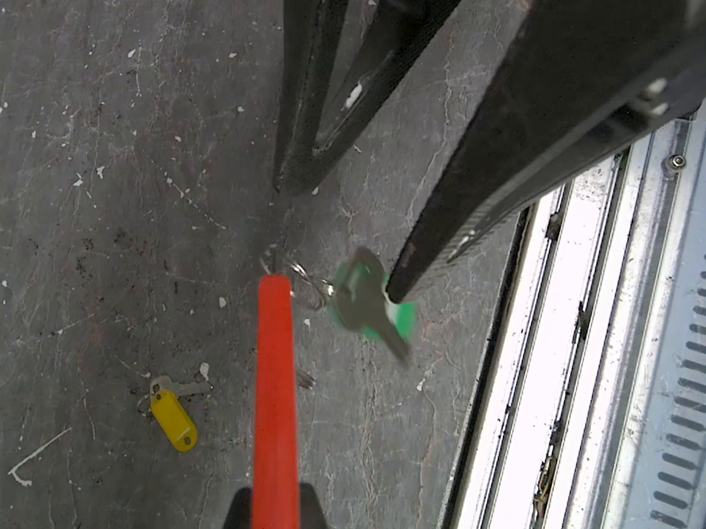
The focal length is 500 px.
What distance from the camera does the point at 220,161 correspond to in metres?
0.412

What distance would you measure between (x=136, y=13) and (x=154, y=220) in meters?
0.199

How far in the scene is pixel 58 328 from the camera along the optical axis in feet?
1.342

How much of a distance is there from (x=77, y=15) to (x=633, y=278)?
1.734ft

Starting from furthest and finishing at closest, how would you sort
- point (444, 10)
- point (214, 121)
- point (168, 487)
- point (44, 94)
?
point (44, 94) > point (214, 121) > point (168, 487) > point (444, 10)

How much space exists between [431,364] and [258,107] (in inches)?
9.38

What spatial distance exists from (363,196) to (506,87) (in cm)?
30.8

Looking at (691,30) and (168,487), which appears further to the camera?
(168,487)

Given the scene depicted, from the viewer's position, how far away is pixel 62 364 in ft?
1.323

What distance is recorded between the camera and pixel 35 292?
417 millimetres

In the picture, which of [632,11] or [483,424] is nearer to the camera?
[632,11]

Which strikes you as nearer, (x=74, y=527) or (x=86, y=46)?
(x=74, y=527)

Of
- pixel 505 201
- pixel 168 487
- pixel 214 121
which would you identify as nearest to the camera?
pixel 505 201

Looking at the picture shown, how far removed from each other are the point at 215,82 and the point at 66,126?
156 millimetres

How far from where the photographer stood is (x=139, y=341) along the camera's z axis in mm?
398

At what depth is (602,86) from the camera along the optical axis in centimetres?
7.7

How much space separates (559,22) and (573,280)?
1.035 ft

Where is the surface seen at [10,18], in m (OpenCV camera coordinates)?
(-0.365, -0.245, 0.467)

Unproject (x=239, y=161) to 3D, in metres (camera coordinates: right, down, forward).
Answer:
(-0.097, -0.083, 0.410)

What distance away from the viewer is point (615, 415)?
0.351 metres

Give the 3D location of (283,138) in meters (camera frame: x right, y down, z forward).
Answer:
(-0.018, -0.030, 0.124)

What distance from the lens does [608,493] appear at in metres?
0.345

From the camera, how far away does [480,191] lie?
0.314 ft
